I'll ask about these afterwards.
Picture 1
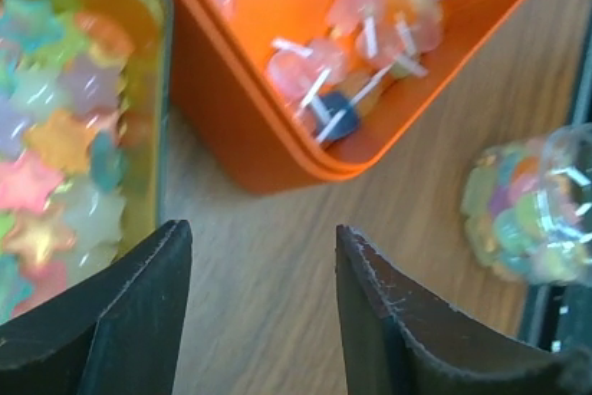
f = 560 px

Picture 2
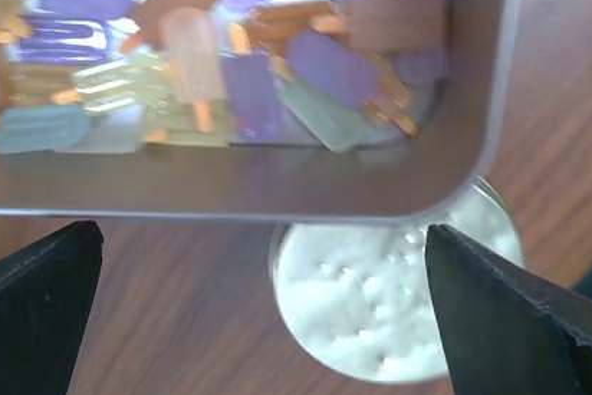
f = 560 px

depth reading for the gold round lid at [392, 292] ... 18 centimetres
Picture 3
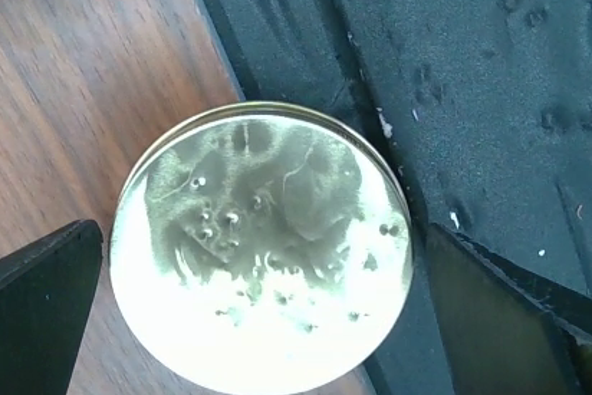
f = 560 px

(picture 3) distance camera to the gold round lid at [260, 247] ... 14 centimetres
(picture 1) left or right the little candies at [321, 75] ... right
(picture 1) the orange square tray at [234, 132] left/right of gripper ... left
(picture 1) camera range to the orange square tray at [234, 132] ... 21 centimetres
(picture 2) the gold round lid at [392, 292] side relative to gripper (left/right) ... right
